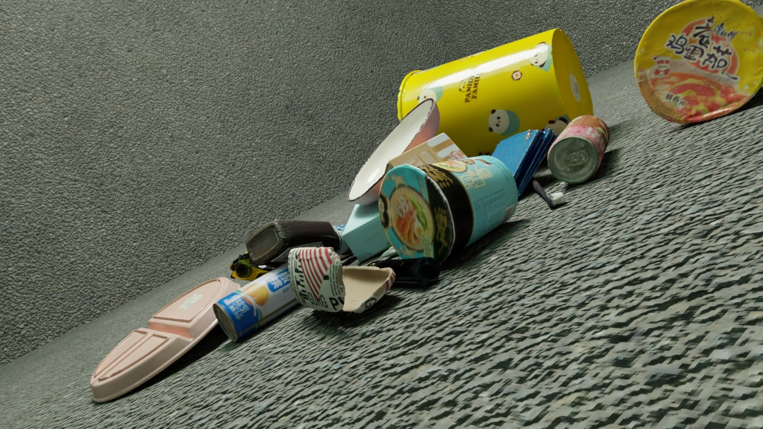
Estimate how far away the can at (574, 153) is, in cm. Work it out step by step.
Endpoints: (601, 119), (558, 179)
Actual size ≈ 9.0 cm
Size in pixels = sqrt((601 - 558)^2 + (179 - 119)^2) = 74 px
Focal length ≈ 550 px
Depth = focal length * actual size / size in pixels = 550 * 9.0 / 74 = 66.9 cm
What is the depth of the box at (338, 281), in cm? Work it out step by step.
Endpoints: (289, 252), (390, 288)
Actual size ≈ 10.9 cm
Size in pixels = sqrt((390 - 289)^2 + (288 - 252)^2) = 107 px
Depth = focal length * actual size / size in pixels = 550 * 10.9 / 107 = 56.0 cm
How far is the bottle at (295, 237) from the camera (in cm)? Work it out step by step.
Endpoints: (245, 245), (337, 232)
Actual size ≈ 13.0 cm
Size in pixels = sqrt((337 - 245)^2 + (245 - 232)^2) = 93 px
Depth = focal length * actual size / size in pixels = 550 * 13.0 / 93 = 76.9 cm
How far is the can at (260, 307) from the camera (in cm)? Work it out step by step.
Endpoints: (219, 325), (290, 284)
Actual size ≈ 10.2 cm
Size in pixels = sqrt((290 - 219)^2 + (325 - 284)^2) = 82 px
Depth = focal length * actual size / size in pixels = 550 * 10.2 / 82 = 68.4 cm
